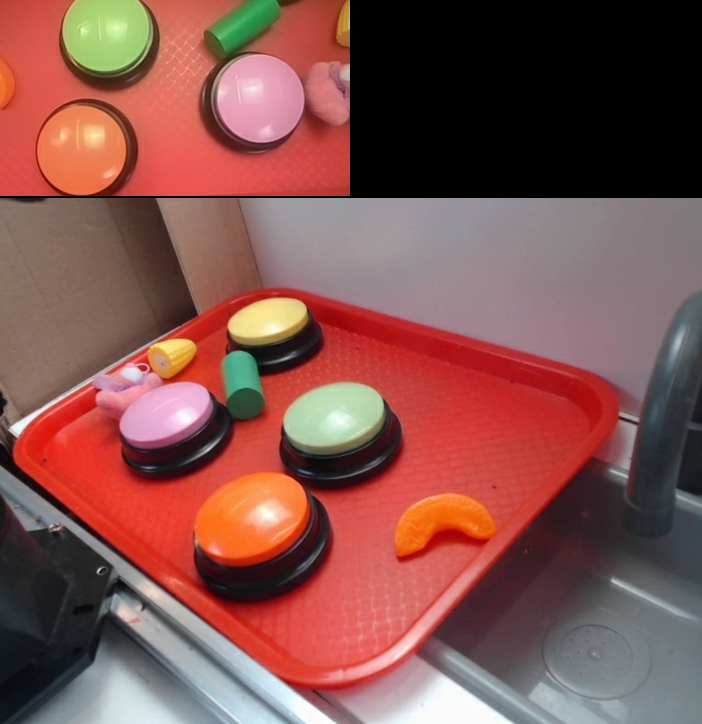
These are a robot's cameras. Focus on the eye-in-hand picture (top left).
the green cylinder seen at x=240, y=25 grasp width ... 3.0 cm
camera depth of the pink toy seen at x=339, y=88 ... 27.9 cm
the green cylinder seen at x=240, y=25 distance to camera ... 28.1 cm
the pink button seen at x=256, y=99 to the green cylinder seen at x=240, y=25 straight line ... 6.5 cm
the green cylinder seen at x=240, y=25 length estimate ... 6.8 cm
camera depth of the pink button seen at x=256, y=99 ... 27.0 cm
